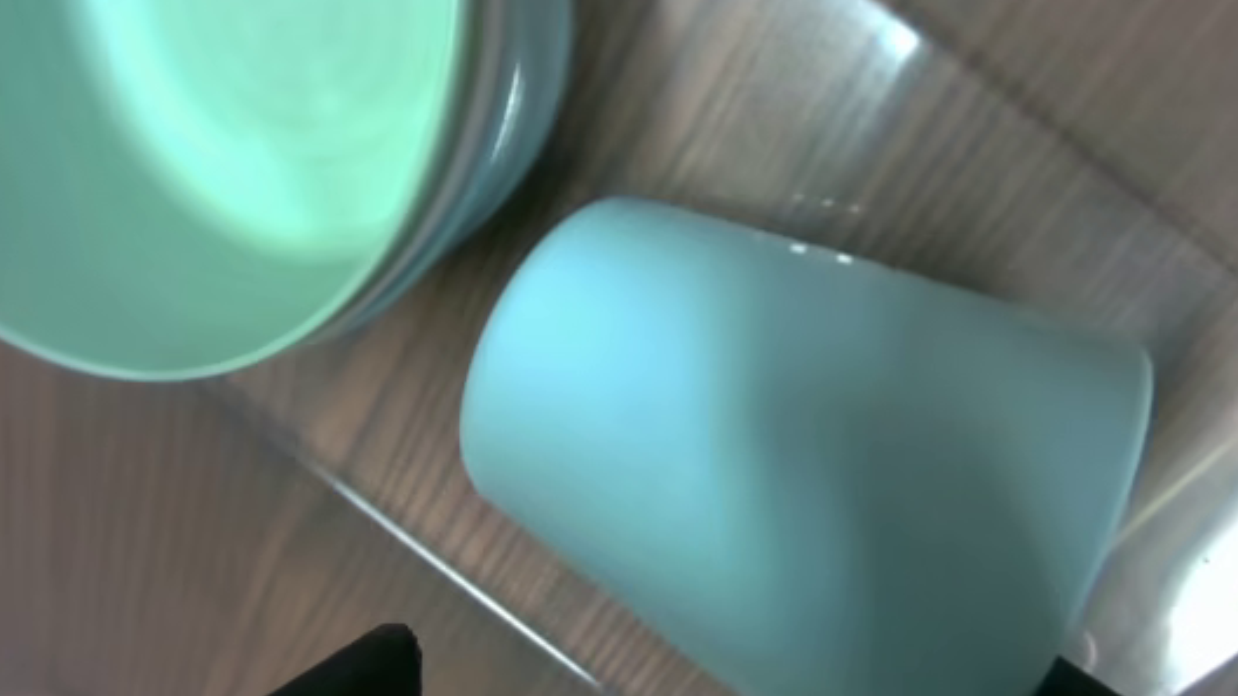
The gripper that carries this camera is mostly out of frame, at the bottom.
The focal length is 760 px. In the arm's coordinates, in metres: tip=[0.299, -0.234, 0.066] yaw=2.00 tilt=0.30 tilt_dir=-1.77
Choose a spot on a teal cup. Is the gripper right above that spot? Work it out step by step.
Teal cup: at (805, 486)
Going straight down, the gripper lands at: (710, 644)
Offset right in the picture: about 0.010 m
Offset up in the picture: about 0.022 m
Picture right, in the arm's axes = (cos(yaw), sin(yaw)) = (cos(2.00), sin(2.00)) = (-0.416, 0.909)
Picture up, in the arm's axes = (-sin(yaw), cos(yaw)) = (-0.909, -0.416)
Move = offset right * picture right + offset up * picture up = 0.010 * (-0.416, 0.909) + 0.022 * (-0.909, -0.416) = (-0.024, 0.000) m
New position = tip + move = (0.299, -0.234) + (-0.024, 0.000) = (0.275, -0.234) m
Distance to move = sqrt((-0.024)^2 + 0.000^2) = 0.024 m
Lined up (within 0.02 m)? 0.024 >= 0.02, so no
